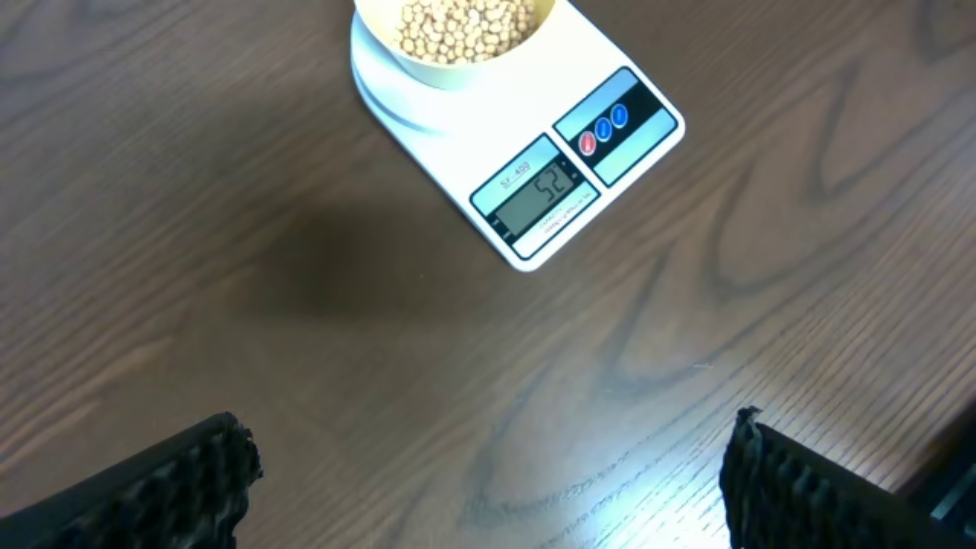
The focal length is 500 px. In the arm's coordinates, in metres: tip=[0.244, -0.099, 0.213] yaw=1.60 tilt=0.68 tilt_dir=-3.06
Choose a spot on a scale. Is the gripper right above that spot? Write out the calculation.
Scale: at (534, 144)
Spot straight below the gripper: (502, 406)
Error right in the image: about 0.020 m
Error up in the image: about 0.165 m
Image right, in the arm's axes = (cos(yaw), sin(yaw)) = (cos(1.60), sin(1.60)) = (-0.029, 1.000)
Image up, in the arm's axes = (-sin(yaw), cos(yaw)) = (-1.000, -0.029)
Move = error right * image right + error up * image up = 0.020 * (-0.029, 1.000) + 0.165 * (-1.000, -0.029) = (-0.166, 0.015) m
Goal = tip + move = (0.244, -0.099) + (-0.166, 0.015) = (0.078, -0.084) m
Distance to move = sqrt((-0.166)^2 + 0.015^2) = 0.167 m
Lined up (within 0.02 m)? 0.167 >= 0.02, so no
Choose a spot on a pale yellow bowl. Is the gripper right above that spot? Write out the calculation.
Pale yellow bowl: at (449, 77)
Spot straight below the gripper: (502, 406)
Error right in the image: about -0.030 m
Error up in the image: about 0.183 m
Image right, in the arm's axes = (cos(yaw), sin(yaw)) = (cos(1.60), sin(1.60)) = (-0.029, 1.000)
Image up, in the arm's axes = (-sin(yaw), cos(yaw)) = (-1.000, -0.029)
Move = error right * image right + error up * image up = -0.030 * (-0.029, 1.000) + 0.183 * (-1.000, -0.029) = (-0.182, -0.035) m
Goal = tip + move = (0.244, -0.099) + (-0.182, -0.035) = (0.062, -0.134) m
Distance to move = sqrt((-0.182)^2 + (-0.035)^2) = 0.185 m
Lined up (within 0.02 m)? 0.185 >= 0.02, so no
